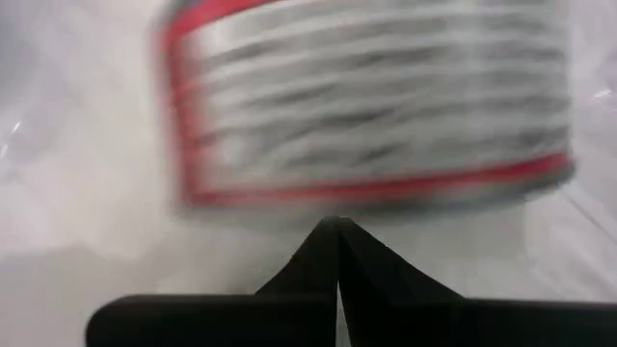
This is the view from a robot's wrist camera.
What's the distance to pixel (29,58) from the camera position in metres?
0.144 m
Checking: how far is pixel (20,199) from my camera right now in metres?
0.158 m
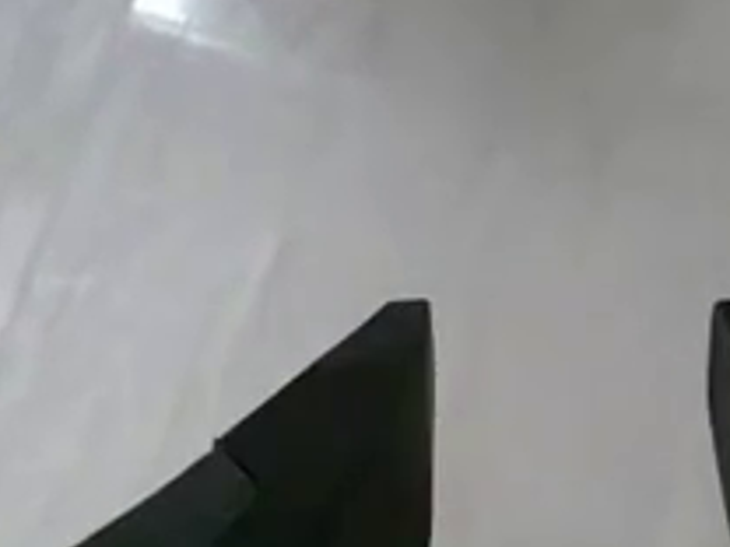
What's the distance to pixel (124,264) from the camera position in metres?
0.413 m
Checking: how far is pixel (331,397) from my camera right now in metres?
0.085 m
